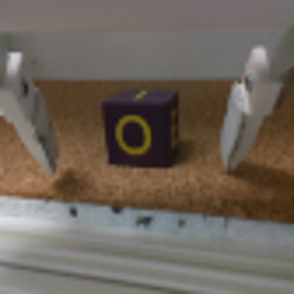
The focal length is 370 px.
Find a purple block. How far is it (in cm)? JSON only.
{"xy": [141, 127], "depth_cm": 19.4}
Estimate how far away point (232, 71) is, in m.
0.442
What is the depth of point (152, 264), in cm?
13.9
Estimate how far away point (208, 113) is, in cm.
30.0
